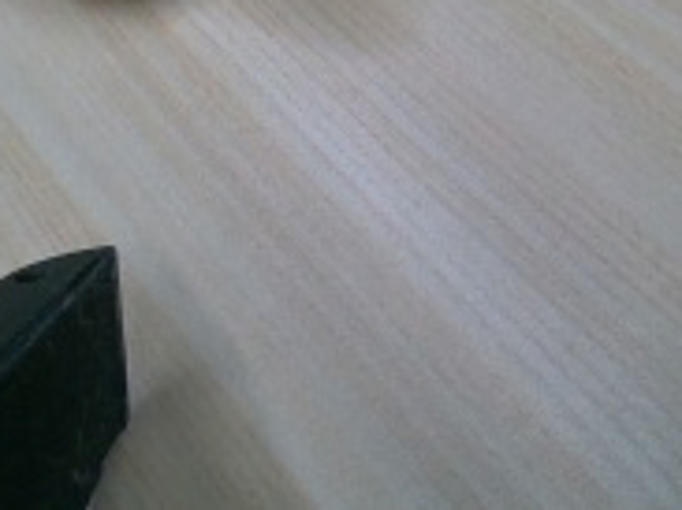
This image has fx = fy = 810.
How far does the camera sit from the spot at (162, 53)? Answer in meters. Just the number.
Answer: 0.129
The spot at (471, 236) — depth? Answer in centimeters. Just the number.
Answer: 11.2
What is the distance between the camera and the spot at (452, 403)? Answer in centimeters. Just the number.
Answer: 10.2
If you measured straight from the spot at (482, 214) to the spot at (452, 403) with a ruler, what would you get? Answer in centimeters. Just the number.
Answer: 2.8
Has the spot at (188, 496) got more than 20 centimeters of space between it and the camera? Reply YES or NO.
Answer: NO.
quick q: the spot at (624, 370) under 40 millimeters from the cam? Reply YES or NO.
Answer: NO.
